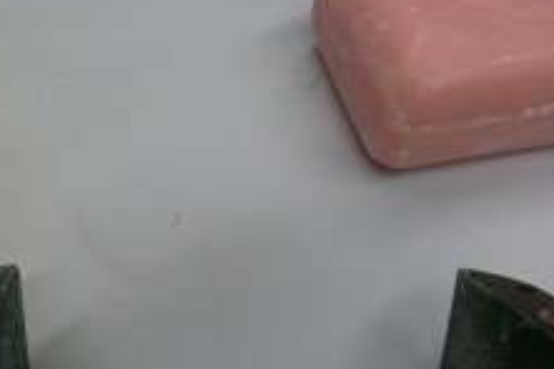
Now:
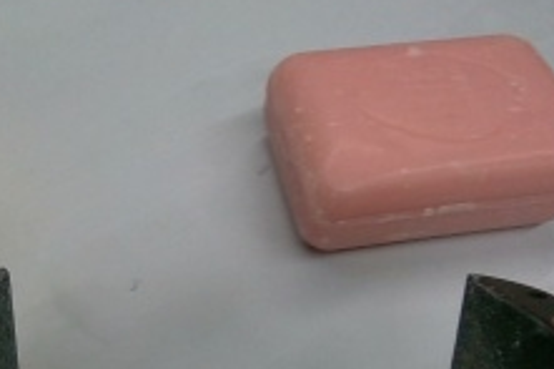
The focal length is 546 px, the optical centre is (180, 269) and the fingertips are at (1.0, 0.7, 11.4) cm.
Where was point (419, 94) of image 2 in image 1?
out of view
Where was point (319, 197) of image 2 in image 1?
[402, 96]
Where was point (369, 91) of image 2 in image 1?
out of view
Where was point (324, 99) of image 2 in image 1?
out of view
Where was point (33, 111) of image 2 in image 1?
[39, 29]
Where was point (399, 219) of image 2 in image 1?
[495, 123]
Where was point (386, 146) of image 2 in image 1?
[481, 31]
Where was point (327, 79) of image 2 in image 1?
out of view
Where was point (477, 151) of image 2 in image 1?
out of view
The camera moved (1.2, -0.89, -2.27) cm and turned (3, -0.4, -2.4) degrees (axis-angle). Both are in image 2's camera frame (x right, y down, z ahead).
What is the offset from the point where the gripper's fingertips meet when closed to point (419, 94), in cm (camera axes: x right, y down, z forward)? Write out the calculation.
Match in image 1: out of view, so can't triangulate
Depth ≈ 13.9 cm
Right of the camera = (x - centre x) × depth / focal length = (419 - 180) × 13.9 / 546 = 6.1 cm
Down from the camera = (y - centre y) × depth / focal length = (94 - 269) × 13.9 / 546 = -4.5 cm
From the fingertips = (right, down, depth) - fingertips = (6.1, -4.5, 13.9) - (1.0, 0.7, 11.4) = (5.1, -5.2, 2.5) cm
Between the fingers? no
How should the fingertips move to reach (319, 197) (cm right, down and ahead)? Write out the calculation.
Match in image 1: (402, 96)
Lens distortion: small
Without the rotation = (402, 96) rotated by (-3, 0.4, 2.4) degrees = (410, 136)
Parallax in x = 410 - 319 = 91 px
Pixels from centre = 410 - 180 = 230 px
Depth = (focal length × move right - pixels from centre × move ahead) / parallax = (546 × 1.2 - 230 × (-2.27)) / 91 = (655.2 - (-522.1)) / 91 = 1177.3 / 91 = 12.9 cm
Right of the camera = (x - centre x) × depth / focal length = (319 - 180) × 12.9 / 546 = 3.3 cm
Down from the camera = (y - centre y) × depth / focal length = (197 - 269) × 12.9 / 546 = -1.7 cm
From the fingertips = (right, down, depth) - fingertips = (3.3, -1.7, 12.9) - (1.0, 0.7, 11.4) = (2.3, -2.4, 1.5) cm
Between the fingers? no
